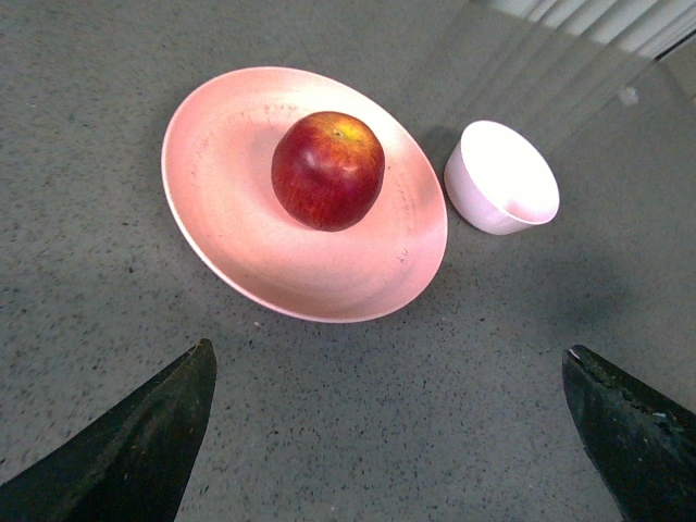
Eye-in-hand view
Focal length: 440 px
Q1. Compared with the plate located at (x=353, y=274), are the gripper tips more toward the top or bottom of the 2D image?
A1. bottom

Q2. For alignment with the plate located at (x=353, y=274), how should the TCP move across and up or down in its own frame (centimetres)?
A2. left 0.4 centimetres, down 9.6 centimetres

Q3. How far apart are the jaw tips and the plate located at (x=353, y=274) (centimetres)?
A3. 22.1 centimetres

